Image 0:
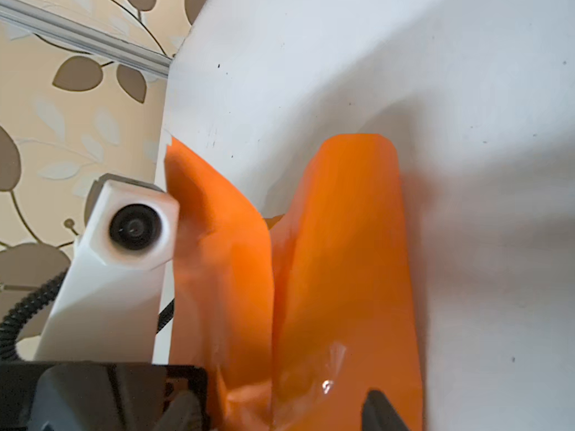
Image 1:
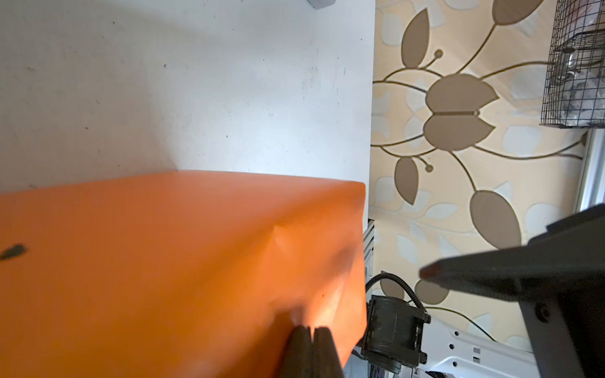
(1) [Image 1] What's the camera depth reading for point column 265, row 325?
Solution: 8.1 cm
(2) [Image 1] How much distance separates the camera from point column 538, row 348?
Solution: 12.7 cm
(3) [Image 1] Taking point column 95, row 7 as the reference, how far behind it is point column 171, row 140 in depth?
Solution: 4.4 cm
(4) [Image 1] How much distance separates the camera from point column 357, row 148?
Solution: 52.9 cm
